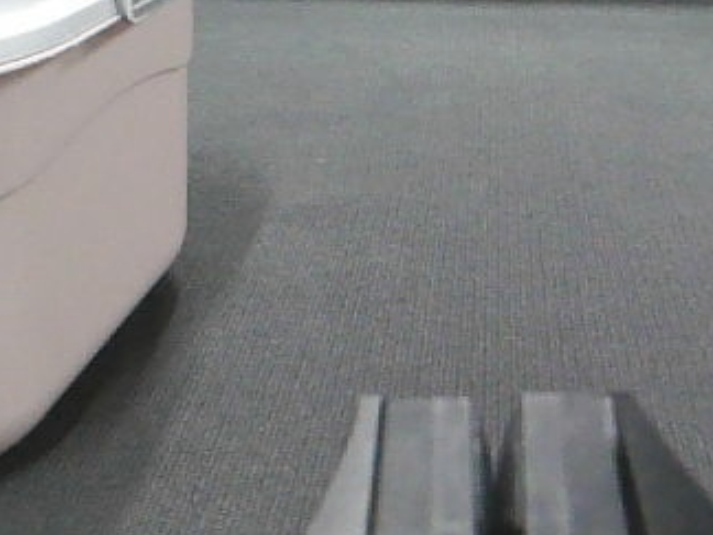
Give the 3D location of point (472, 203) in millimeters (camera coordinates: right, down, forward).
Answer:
(57, -32, 547)

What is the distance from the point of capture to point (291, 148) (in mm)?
626

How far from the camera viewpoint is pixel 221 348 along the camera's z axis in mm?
429

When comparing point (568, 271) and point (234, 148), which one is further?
point (234, 148)

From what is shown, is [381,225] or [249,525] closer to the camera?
[249,525]

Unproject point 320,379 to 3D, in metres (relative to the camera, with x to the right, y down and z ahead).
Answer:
(-0.013, 0.040, 0.408)

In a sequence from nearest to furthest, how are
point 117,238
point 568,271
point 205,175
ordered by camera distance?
point 117,238
point 568,271
point 205,175

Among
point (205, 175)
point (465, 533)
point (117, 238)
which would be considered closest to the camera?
point (465, 533)

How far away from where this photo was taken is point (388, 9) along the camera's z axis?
0.907 meters

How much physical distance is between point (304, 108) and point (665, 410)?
14.48 inches

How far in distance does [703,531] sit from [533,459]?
17 millimetres

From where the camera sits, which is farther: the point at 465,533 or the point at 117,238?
the point at 117,238

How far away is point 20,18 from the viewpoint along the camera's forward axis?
29.6cm

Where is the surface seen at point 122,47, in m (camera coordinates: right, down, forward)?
(-0.077, -0.073, 0.368)

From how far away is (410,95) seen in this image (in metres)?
0.702

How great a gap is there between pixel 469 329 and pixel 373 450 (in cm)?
33.7

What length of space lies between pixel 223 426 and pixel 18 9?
0.155 m

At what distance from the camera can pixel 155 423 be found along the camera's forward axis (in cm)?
38.6

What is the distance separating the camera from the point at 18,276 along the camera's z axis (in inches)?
13.16

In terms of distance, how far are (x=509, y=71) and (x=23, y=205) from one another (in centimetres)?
47.7

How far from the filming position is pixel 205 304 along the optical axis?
18.18 inches

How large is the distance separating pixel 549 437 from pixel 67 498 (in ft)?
0.909

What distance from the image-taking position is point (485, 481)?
0.322 feet
